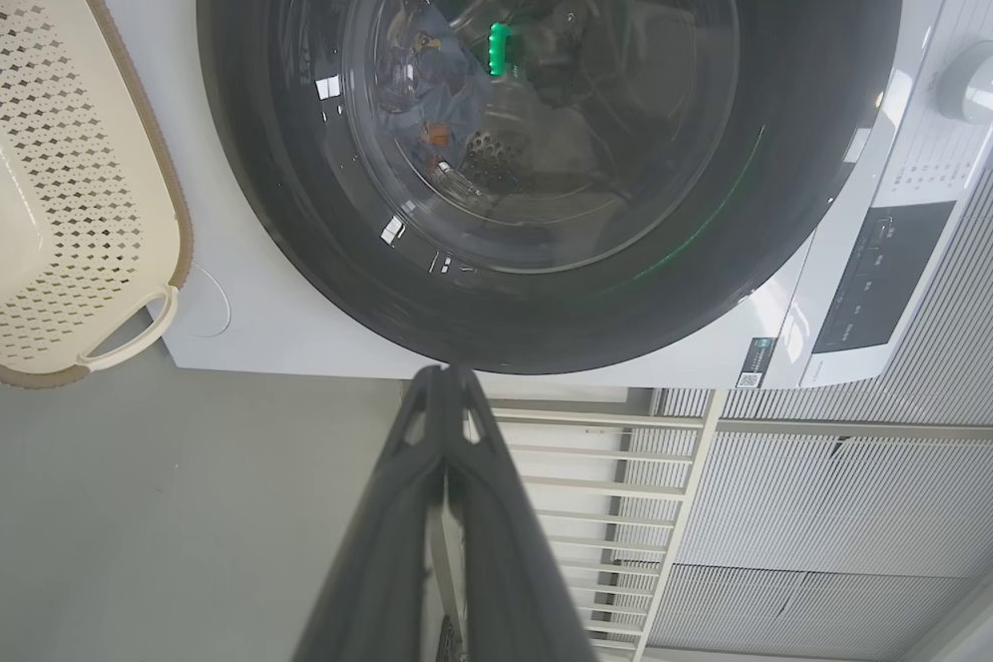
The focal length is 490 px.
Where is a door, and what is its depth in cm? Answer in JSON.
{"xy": [298, 194], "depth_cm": 38.7}
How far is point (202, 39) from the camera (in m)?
0.35
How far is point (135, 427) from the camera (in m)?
0.55
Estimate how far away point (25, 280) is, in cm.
42.9
